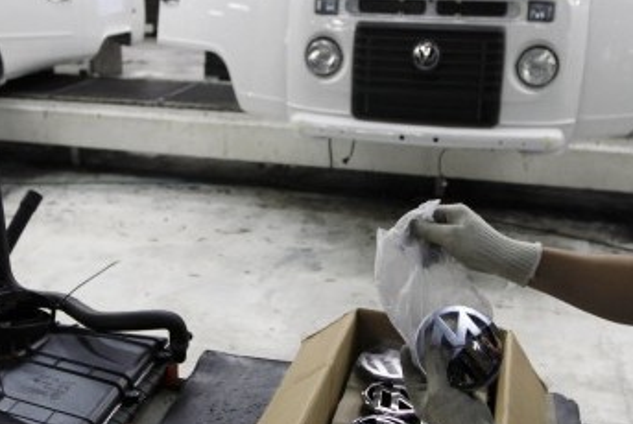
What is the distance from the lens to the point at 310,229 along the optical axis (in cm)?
524

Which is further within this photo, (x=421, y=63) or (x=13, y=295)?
(x=421, y=63)

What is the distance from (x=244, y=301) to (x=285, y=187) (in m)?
2.22

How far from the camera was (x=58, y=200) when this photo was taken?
5660 millimetres

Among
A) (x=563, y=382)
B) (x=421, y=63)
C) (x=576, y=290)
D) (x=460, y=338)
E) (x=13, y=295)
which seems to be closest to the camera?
(x=460, y=338)

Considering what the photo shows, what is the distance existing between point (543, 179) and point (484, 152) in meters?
0.41

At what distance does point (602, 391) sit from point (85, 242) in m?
3.03

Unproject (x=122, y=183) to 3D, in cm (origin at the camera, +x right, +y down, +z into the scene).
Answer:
(-149, -21, 615)

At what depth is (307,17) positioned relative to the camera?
4.37 m

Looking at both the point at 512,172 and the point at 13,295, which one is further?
the point at 512,172

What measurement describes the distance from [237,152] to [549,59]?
2.29 metres

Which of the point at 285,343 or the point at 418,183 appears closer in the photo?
the point at 285,343

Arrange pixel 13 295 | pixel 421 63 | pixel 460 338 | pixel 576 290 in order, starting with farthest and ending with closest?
pixel 421 63, pixel 13 295, pixel 576 290, pixel 460 338

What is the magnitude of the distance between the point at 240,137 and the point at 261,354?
240cm

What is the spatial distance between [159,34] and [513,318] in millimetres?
3128

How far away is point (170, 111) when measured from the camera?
19.3 ft

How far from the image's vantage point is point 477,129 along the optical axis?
166 inches

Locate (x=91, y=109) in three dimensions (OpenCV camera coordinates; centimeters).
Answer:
(-166, -74, 592)

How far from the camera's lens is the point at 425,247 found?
192 centimetres

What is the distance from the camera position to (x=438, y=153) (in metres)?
5.24

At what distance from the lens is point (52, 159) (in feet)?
22.1

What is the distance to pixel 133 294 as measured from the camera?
411 centimetres

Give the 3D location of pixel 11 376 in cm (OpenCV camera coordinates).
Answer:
(-79, 43, 204)
